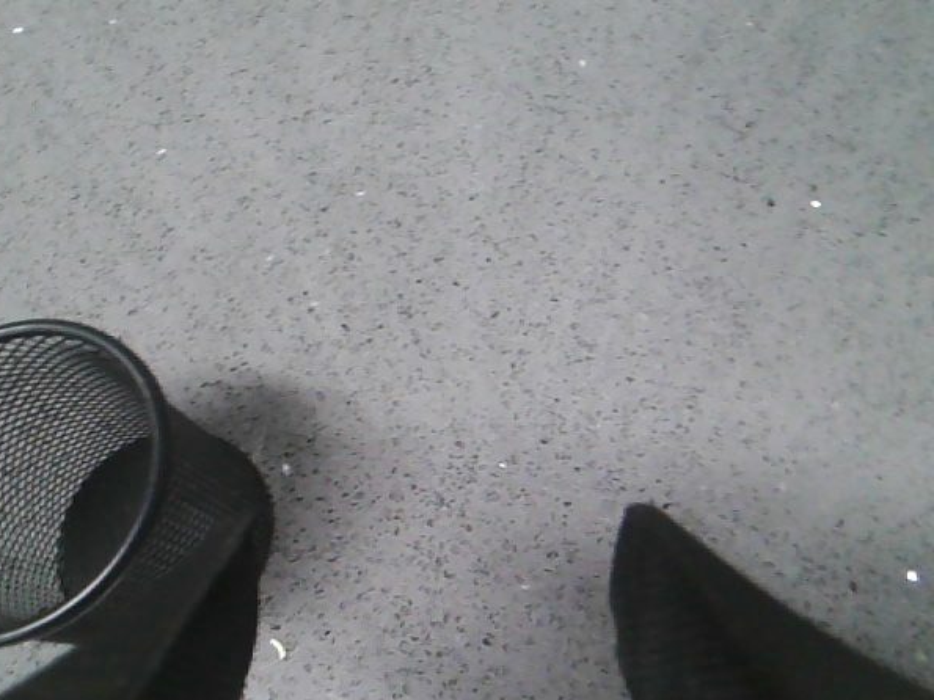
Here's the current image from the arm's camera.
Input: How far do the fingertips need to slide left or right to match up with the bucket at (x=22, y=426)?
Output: left 13.7 centimeters
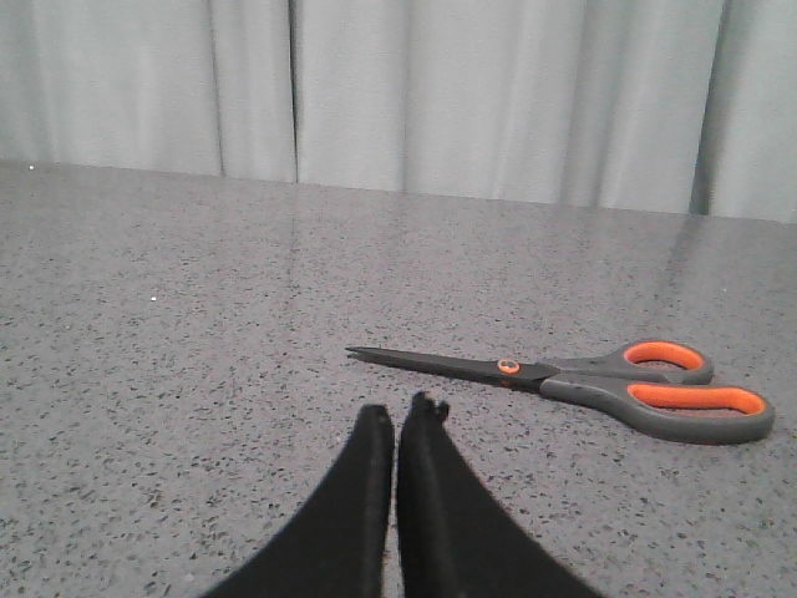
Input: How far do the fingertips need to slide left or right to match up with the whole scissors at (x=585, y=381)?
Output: right 9.2 centimeters
